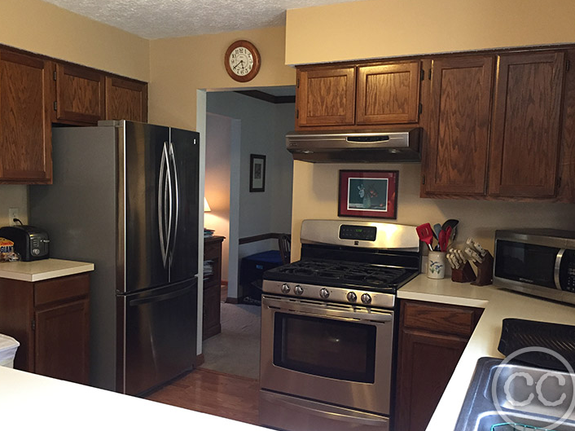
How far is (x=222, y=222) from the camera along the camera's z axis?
242 inches

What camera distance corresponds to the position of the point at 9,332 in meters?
2.94

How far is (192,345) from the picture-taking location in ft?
12.5

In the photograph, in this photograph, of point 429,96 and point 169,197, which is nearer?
point 429,96

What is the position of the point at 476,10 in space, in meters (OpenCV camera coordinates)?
(1.00, -1.08, 2.74)

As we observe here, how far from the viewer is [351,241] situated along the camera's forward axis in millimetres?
3337

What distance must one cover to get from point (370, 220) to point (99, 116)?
2004mm

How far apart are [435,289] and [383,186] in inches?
32.7

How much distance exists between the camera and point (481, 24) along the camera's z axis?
8.97 ft

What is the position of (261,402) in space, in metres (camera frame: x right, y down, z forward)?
(-0.15, 1.09, 3.02)

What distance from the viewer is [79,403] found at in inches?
47.8

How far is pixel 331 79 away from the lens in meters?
3.13

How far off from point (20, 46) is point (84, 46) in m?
0.49

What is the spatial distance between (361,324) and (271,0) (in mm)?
1902

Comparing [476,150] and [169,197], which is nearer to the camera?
[476,150]

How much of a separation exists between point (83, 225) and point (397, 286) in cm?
195

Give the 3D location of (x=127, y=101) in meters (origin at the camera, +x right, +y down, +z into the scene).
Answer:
(-1.20, -0.85, 3.88)

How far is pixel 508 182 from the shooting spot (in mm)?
2752

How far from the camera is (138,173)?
322cm

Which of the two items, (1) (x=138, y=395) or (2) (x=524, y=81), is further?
(1) (x=138, y=395)

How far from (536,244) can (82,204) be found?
261 cm
